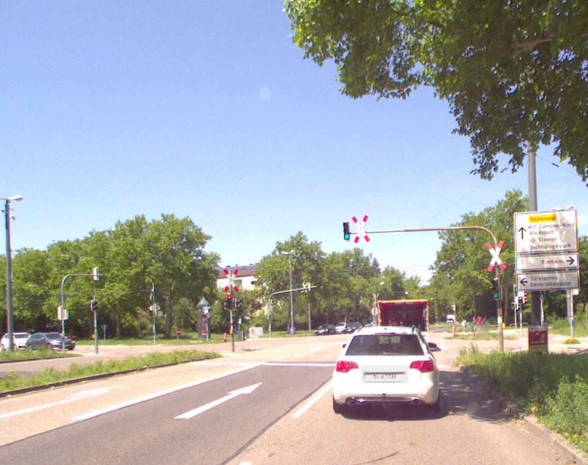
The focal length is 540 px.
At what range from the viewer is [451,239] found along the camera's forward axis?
6757 centimetres

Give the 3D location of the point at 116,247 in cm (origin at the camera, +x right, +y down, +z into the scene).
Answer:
(-2344, 249, 7894)

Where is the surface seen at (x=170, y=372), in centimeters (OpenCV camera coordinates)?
(-388, 449, 1788)

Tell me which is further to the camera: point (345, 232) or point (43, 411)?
point (345, 232)

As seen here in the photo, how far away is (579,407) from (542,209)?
44.1ft

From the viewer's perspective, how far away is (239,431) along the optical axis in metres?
7.42

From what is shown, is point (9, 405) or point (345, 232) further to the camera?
point (345, 232)

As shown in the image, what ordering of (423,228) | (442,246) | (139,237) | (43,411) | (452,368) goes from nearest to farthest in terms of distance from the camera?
(43,411), (452,368), (423,228), (442,246), (139,237)

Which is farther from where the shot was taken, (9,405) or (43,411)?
(9,405)

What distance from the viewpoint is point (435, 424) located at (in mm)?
7347

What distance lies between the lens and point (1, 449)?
713 cm

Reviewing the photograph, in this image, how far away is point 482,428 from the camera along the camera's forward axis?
709 centimetres

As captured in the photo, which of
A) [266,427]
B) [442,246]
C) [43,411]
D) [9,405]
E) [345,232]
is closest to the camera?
[266,427]

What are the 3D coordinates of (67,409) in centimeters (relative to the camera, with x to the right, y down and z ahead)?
(-409, 324, 1034)

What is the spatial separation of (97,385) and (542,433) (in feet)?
38.6

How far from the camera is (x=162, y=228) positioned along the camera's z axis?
71.6 m

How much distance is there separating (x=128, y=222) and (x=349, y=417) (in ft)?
257

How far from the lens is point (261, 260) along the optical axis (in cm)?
8045

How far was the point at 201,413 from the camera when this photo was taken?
936 centimetres

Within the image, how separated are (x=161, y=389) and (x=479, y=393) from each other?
291 inches

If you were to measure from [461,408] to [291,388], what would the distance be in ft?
14.4

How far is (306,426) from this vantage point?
7.56 meters

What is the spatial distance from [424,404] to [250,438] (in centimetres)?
272
